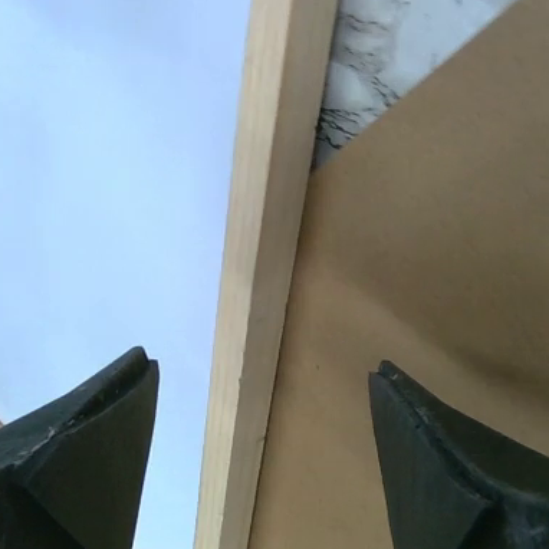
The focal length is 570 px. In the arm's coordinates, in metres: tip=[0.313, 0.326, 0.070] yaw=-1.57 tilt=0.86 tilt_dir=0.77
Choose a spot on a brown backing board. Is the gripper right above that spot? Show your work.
Brown backing board: at (523, 240)
Going straight down, the gripper lands at: (364, 321)
Gap right in the picture ≈ 0.048 m
Gap up in the picture ≈ 0.033 m
Picture right, in the arm's axes = (cos(yaw), sin(yaw)) = (cos(-1.57), sin(-1.57)) = (0.001, -1.000)
Picture up, in the arm's axes = (-sin(yaw), cos(yaw)) = (1.000, 0.001)
Move = gap right * picture right + gap up * picture up = 0.048 * (0.001, -1.000) + 0.033 * (1.000, 0.001) = (0.033, -0.048) m
Goal = tip + move = (0.313, 0.326) + (0.033, -0.048) = (0.346, 0.278) m
Length of the move = sqrt(0.033^2 + (-0.048)^2) = 0.058 m
Lined up (within 0.02 m)? 0.058 >= 0.02, so no
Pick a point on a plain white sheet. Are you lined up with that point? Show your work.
Plain white sheet: at (69, 79)
Going straight down, the gripper lands at: (364, 321)
Gap right in the picture ≈ -0.156 m
Gap up in the picture ≈ 0.086 m
Picture right, in the arm's axes = (cos(yaw), sin(yaw)) = (cos(-1.57), sin(-1.57)) = (0.001, -1.000)
Picture up, in the arm's axes = (-sin(yaw), cos(yaw)) = (1.000, 0.001)
Move = gap right * picture right + gap up * picture up = -0.156 * (0.001, -1.000) + 0.086 * (1.000, 0.001) = (0.086, 0.156) m
Goal = tip + move = (0.313, 0.326) + (0.086, 0.156) = (0.399, 0.482) m
Length of the move = sqrt(0.086^2 + 0.156^2) = 0.178 m
Lined up (within 0.02 m)? 0.178 >= 0.02, so no
